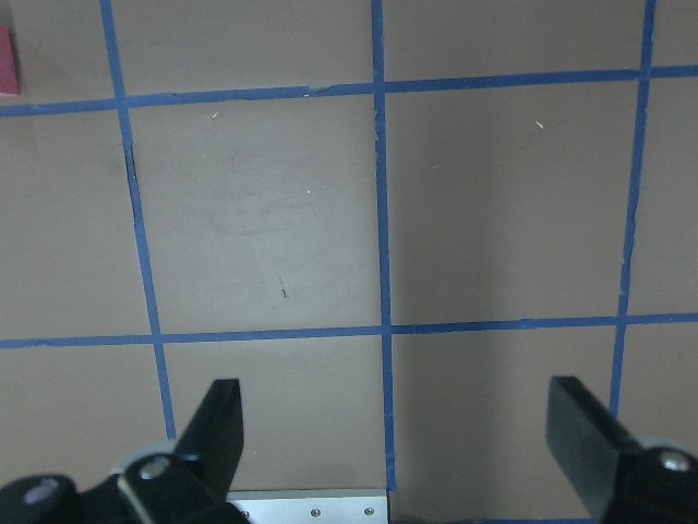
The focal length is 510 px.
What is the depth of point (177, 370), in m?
0.545
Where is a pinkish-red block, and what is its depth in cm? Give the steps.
Pixel: (8, 73)
Opposite edges: (9, 31), (9, 95)
Apparent span = 95 - 31 = 64 px
Actual span: about 5.7 cm
Distance from the camera = focal length * actual span / apparent span = 510 * 5.7 / 64 = 45.4 cm
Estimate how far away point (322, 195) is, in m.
0.493
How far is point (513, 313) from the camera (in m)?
0.521
